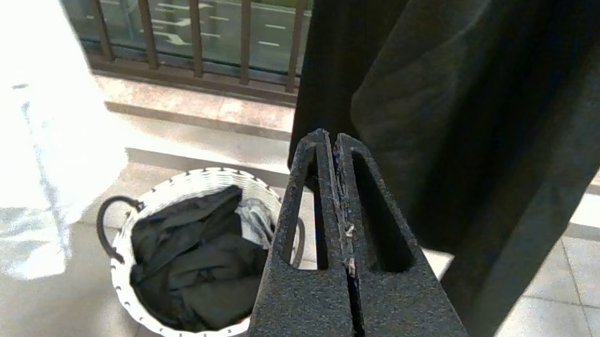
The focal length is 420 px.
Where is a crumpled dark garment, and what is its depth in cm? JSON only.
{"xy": [190, 266], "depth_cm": 82.4}
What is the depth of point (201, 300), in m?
0.789
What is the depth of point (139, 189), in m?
1.283
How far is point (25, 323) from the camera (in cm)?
102.9
